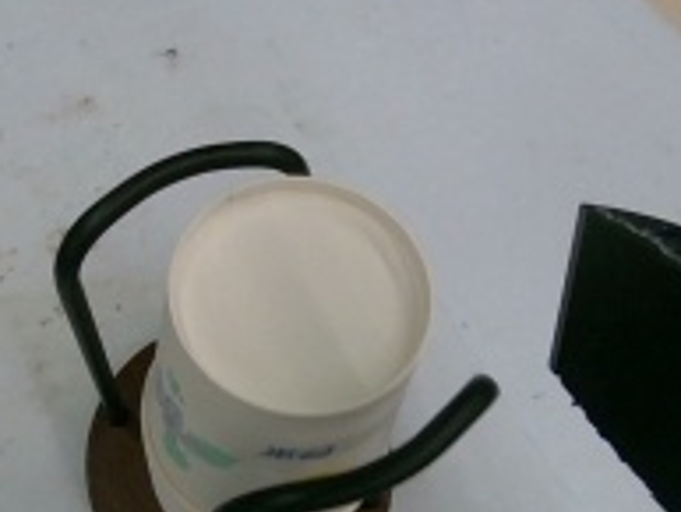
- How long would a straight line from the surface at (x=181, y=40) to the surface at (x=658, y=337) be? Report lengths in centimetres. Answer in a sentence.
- The distance separating the surface at (x=181, y=40) and the surface at (x=658, y=337) is roughly 32.3 centimetres.
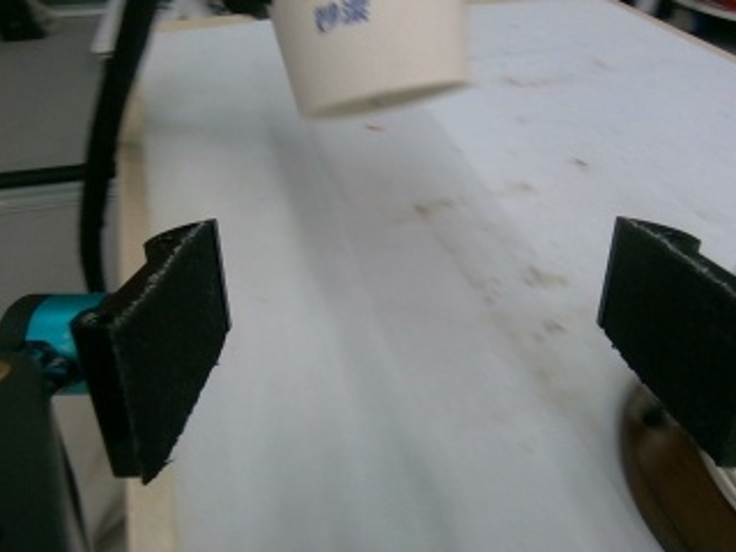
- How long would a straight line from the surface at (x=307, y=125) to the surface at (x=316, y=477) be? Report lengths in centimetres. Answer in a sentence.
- The distance separating the surface at (x=307, y=125) and the surface at (x=316, y=477) is roughly 24.2 centimetres.
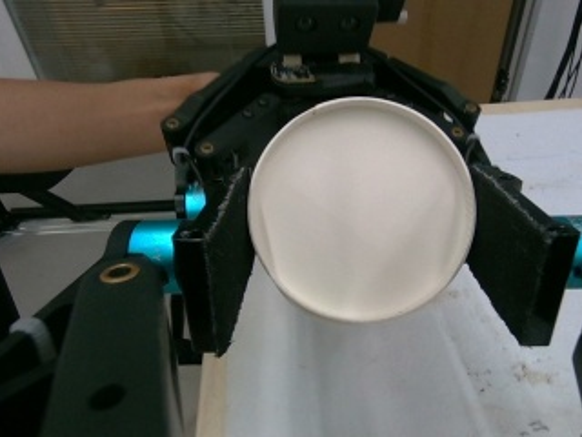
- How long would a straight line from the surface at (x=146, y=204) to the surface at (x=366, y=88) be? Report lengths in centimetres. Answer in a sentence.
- The distance separating the surface at (x=146, y=204) and the surface at (x=366, y=88) is roughly 145.6 centimetres.
